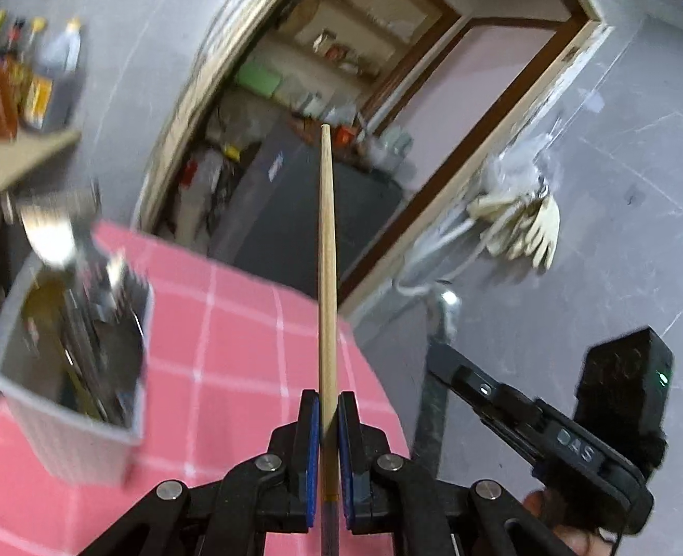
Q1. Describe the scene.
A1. A black gripper holds a thin wooden stick upright in a tilted view of a room with grey walls. Below is a pink cloth with pale grid lines, with a light-coloured container of utensils on the left. Behind it, a wood-framed opening shows a cluttered area with shelves and a large dark boxy object.

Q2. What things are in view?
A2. A gripper, a wooden stick, a container of utensils, a pink cloth, bottles, gloves, shelves, a large dark boxy object and a black device marked DAS.

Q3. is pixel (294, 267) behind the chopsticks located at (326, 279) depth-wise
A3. Yes.

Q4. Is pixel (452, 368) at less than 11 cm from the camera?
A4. No.

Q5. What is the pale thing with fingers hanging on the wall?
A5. A glove

